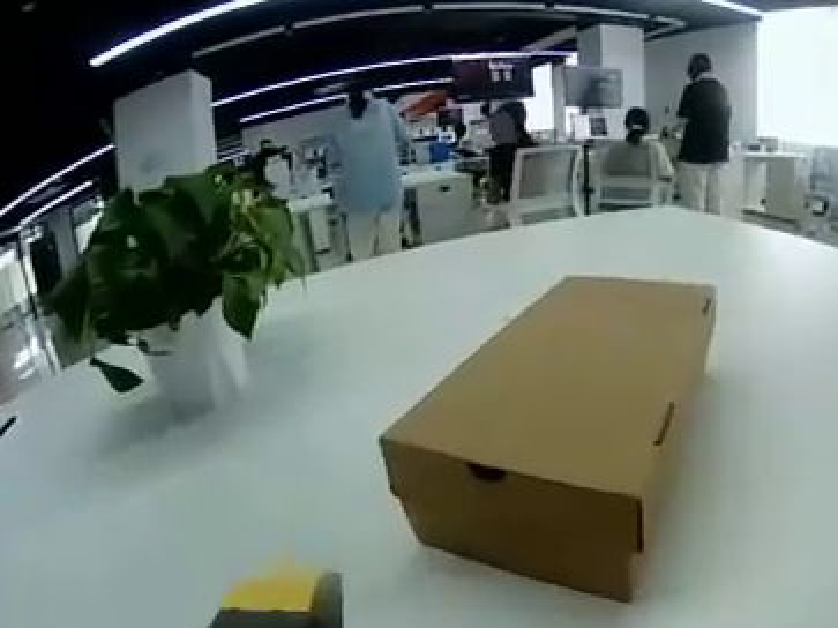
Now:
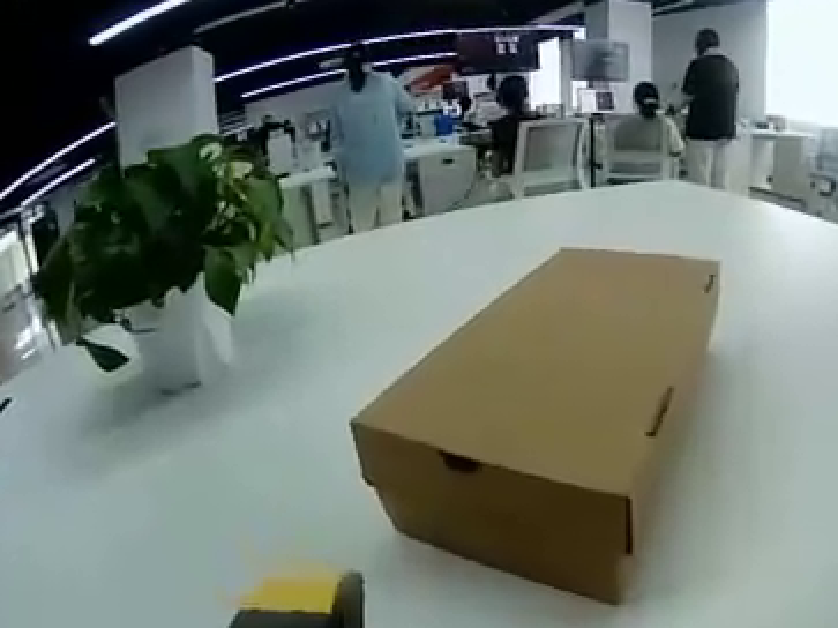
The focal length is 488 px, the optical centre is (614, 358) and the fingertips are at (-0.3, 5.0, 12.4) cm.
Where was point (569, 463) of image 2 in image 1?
[584, 470]
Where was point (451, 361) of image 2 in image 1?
[469, 382]
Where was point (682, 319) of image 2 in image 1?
[681, 341]
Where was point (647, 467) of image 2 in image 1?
[654, 475]
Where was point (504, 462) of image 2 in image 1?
[526, 470]
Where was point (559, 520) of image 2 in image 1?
[577, 523]
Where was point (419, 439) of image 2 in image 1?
[447, 452]
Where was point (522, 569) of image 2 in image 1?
[539, 572]
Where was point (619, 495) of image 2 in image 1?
[632, 496]
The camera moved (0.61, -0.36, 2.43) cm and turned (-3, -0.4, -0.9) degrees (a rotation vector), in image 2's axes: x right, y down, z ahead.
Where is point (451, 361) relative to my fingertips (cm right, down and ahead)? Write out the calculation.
Match in image 1: (469, 382)
Lens distortion: small
Without the rotation = (469, 382) rotated by (3, 0.4, 0.9) degrees = (473, 354)
Shift in x = 473 − 451 = 22 px
Pixels from centre = 473 − 614 = -141 px
Depth = (focal length × move right − pixels from centre × move ahead) / shift = (488 × 0.61 − (-141) × 2.43) / 22 = (297.68 − (-342.63)) / 22 = 640.31 / 22 = 29.1 cm
Right of the camera ≈ -10.1 cm
Down from the camera ≈ 0.2 cm
Offset = (right, down, depth) − fingertips = (-10.1, 0.2, 29.1) − (-0.3, 5.0, 12.4) = (-9.8, -4.8, 16.7) cm
Between the fingers? no
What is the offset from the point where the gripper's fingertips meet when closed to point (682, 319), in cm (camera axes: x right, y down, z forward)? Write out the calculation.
Match in image 1: (681, 341)
Lens distortion: small
Without the rotation = (681, 341) rotated by (3, 0.4, 0.9) degrees = (685, 316)
Shift in x = 685 − 682 = 3 px, too small to triangulate
Depth by eye ≈ 32.6 cm
Right of the camera = (x − centre x) × depth / focal length = (682 − 614) × 32.6 / 488 = 4.5 cm
Down from the camera = (y − centre y) × depth / focal length = (319 − 358) × 32.6 / 488 = -2.6 cm
Offset = (right, down, depth) − fingertips = (4.5, -2.6, 32.6) − (-0.3, 5.0, 12.4) = (4.8, -7.6, 20.2) cm
Between the fingers? no
